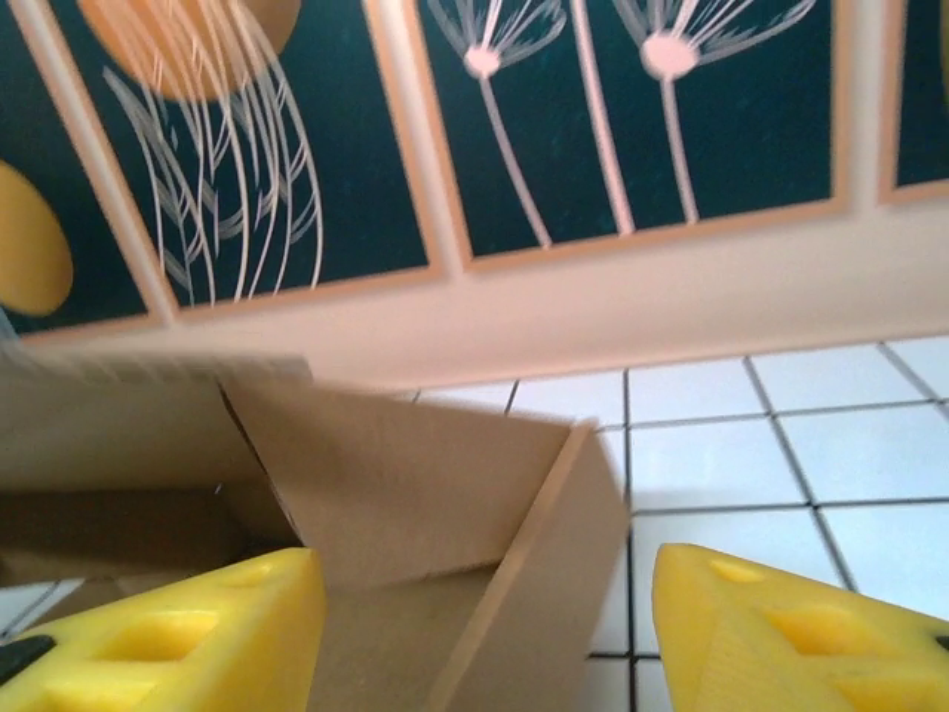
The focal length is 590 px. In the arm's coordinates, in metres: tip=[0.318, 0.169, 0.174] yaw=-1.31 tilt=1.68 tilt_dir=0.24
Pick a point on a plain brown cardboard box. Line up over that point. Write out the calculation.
Plain brown cardboard box: at (466, 530)
Going straight down, the gripper lands: below the image
Offset right in the image ≈ -0.021 m
Offset up in the image ≈ 0.101 m
Image right, in the arm's axes = (cos(yaw), sin(yaw)) = (cos(-1.31), sin(-1.31)) = (0.258, -0.966)
Image up, in the arm's axes = (-sin(yaw), cos(yaw)) = (0.966, 0.258)
Move = offset right * image right + offset up * image up = -0.021 * (0.258, -0.966) + 0.101 * (0.966, 0.258) = (0.092, 0.046) m
New position = tip + move = (0.318, 0.169) + (0.092, 0.046) = (0.410, 0.215) m
Length of the move = sqrt(0.092^2 + 0.046^2) = 0.103 m
Already lined up (within 0.02 m)? 0.103 >= 0.02, so no
